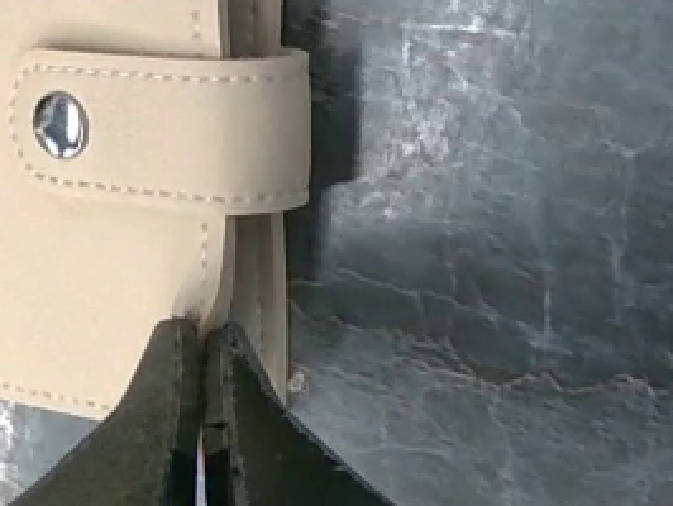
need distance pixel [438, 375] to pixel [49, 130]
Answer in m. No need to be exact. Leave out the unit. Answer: 0.07
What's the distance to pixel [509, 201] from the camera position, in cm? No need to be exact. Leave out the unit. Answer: 14
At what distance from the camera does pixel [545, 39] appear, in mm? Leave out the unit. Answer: 130
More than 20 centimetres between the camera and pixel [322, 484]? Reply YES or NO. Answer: NO
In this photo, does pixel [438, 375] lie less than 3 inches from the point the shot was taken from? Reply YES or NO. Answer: NO
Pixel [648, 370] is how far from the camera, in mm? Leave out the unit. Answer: 135
